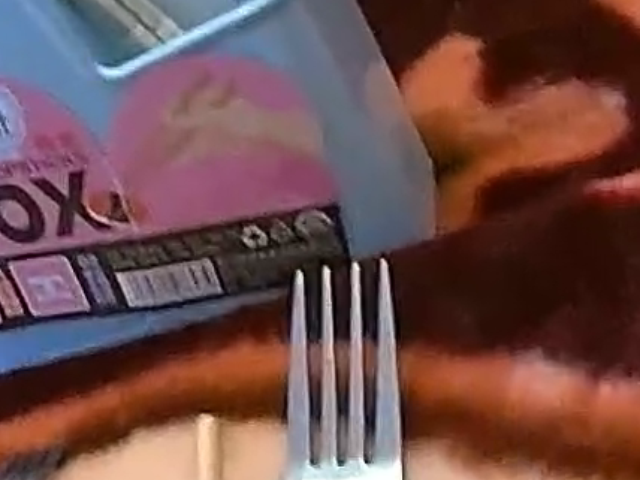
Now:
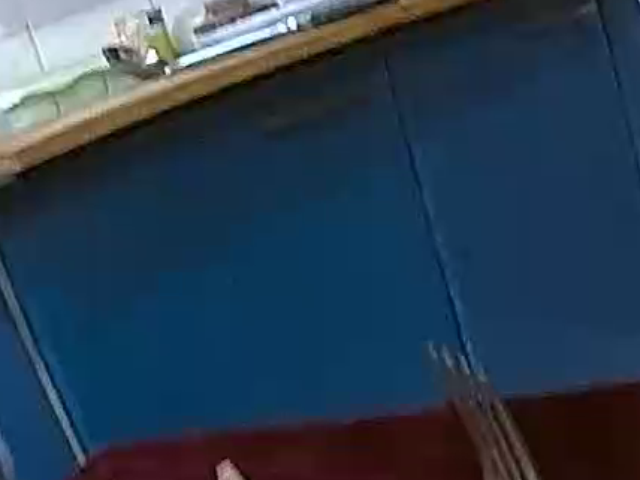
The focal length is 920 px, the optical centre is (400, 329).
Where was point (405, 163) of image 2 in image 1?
out of view
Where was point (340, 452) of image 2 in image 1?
out of view
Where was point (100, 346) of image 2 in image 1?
out of view
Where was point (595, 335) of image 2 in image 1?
out of view
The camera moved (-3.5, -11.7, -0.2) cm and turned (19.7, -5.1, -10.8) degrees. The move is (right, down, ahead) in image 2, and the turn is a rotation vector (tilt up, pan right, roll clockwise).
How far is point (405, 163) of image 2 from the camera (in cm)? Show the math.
Match in image 1: out of view, so can't triangulate
Depth: about 101.8 cm
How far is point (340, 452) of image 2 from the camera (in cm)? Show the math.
Match in image 1: out of view, so can't triangulate
Depth: about 52.7 cm
